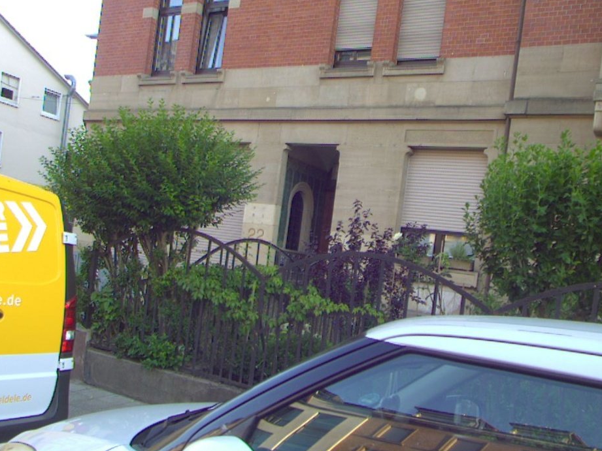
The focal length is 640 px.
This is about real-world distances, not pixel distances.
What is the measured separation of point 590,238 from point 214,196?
3.39m

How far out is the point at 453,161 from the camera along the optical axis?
11469 mm

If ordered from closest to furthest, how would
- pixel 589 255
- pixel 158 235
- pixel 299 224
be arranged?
pixel 589 255 → pixel 158 235 → pixel 299 224

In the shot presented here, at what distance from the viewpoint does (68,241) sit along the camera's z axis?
4043 millimetres

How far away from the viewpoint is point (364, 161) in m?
12.1

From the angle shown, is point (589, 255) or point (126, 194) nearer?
point (589, 255)

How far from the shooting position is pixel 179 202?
602cm

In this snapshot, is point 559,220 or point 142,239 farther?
point 142,239

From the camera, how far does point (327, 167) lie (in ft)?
48.5

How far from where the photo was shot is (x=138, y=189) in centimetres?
642

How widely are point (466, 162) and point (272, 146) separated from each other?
13.0ft

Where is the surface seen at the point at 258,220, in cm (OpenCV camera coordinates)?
(-86, -9, 1315)

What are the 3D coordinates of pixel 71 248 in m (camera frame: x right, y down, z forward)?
(-1.41, 0.14, 3.97)

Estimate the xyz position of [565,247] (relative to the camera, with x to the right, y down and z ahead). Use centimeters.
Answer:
(185, 15, 450)

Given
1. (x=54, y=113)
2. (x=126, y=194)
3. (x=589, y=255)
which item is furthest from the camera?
(x=54, y=113)

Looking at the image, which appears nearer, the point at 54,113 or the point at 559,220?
the point at 559,220

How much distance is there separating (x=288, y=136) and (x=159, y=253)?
6.95 meters

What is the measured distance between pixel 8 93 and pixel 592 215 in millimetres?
37855

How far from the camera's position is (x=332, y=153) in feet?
46.5

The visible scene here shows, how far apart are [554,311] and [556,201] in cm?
78

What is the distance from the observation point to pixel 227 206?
6819 millimetres

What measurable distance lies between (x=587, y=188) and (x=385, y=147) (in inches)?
296

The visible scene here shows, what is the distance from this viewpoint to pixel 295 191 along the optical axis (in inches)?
542
